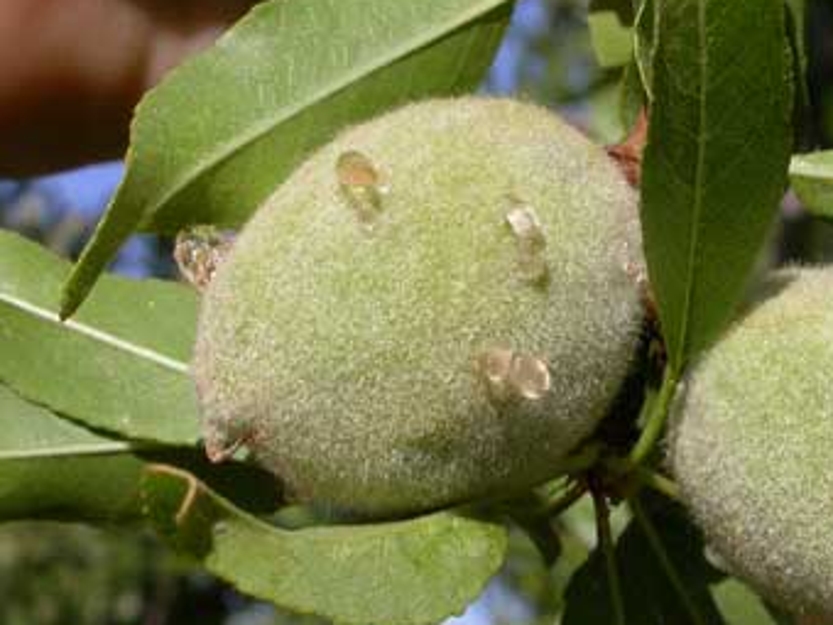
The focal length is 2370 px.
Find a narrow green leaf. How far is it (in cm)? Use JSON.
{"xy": [292, 91], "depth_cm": 18.8}
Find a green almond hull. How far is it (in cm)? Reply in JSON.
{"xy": [422, 310], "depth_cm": 17.0}
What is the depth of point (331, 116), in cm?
19.0
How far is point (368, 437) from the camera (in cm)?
17.1
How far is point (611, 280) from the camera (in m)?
0.180
